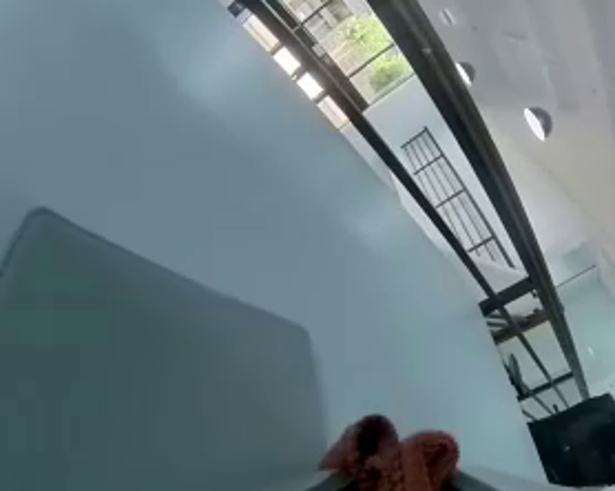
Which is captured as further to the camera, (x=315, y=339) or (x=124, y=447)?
(x=315, y=339)

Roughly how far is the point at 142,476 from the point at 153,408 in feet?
0.08

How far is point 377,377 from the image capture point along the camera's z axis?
0.786 feet

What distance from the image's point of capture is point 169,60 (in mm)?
278

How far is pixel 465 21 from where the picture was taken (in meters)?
5.17

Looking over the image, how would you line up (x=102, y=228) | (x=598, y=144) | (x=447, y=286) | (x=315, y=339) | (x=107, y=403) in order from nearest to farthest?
(x=107, y=403)
(x=102, y=228)
(x=315, y=339)
(x=447, y=286)
(x=598, y=144)

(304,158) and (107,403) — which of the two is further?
(304,158)

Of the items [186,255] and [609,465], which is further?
[609,465]

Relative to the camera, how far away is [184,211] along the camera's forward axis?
0.19 m

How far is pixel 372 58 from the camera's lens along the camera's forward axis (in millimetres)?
6226

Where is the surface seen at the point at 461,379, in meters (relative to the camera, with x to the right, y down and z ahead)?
(0.209, 0.184, 0.401)

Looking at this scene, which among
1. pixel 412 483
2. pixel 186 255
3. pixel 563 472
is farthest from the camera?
pixel 563 472

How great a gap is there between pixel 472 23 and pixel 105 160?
23.182ft

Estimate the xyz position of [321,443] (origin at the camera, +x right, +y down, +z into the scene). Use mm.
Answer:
(4, 101, 154)

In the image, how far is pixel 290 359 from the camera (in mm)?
177

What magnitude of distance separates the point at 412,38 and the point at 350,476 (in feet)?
2.41

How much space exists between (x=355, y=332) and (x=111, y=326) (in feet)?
0.60

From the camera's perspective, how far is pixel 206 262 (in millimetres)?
182

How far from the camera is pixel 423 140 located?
22.493 feet

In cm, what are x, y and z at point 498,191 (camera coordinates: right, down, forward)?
(52.3, -16.9, 83.6)

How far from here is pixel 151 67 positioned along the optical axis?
0.821 feet

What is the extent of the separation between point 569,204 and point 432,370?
206.97 inches

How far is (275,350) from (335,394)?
51 millimetres
